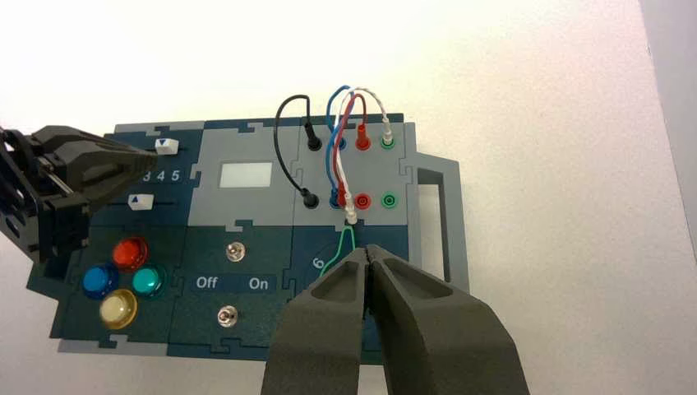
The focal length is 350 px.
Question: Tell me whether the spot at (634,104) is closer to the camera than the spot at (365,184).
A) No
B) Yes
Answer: A

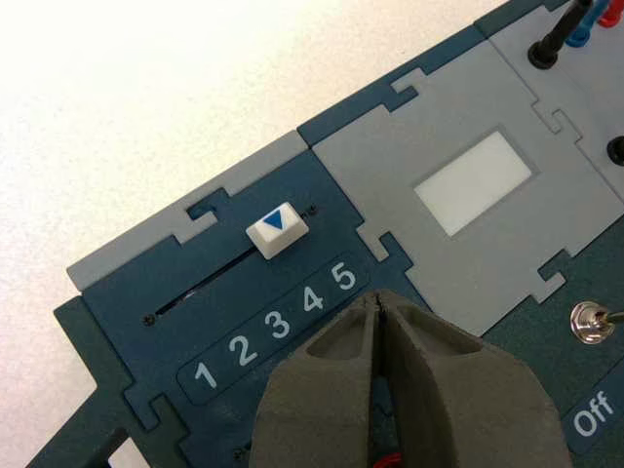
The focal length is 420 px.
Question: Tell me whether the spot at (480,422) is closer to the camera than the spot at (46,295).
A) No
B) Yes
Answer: B

